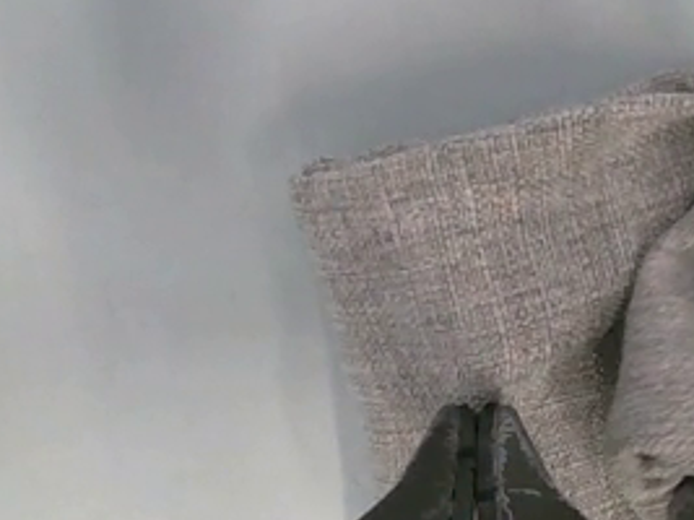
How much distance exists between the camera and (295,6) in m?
0.151

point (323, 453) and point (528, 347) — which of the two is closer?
point (528, 347)

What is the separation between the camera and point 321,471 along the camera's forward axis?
0.171m

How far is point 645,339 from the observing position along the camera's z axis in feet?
0.467

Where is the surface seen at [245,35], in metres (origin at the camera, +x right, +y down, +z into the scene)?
(-0.014, -0.033, 0.152)

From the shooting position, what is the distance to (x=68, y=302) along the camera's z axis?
0.529ft

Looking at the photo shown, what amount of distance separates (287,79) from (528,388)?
0.190ft

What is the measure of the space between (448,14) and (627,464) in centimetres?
7.1

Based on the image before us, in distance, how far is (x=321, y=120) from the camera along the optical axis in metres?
0.155

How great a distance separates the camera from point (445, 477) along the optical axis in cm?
11.4

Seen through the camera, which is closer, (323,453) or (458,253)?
(458,253)

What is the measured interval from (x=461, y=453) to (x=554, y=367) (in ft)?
0.107

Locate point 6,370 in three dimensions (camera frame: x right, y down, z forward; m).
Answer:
(-0.052, 0.017, 0.164)

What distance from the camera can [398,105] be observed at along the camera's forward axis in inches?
6.10

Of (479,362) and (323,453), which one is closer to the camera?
(479,362)

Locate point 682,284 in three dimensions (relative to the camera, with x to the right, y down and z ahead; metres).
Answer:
(0.049, 0.003, 0.145)

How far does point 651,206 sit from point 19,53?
0.305 ft

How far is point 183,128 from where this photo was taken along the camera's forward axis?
15.5 centimetres

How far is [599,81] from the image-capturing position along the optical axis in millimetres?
155
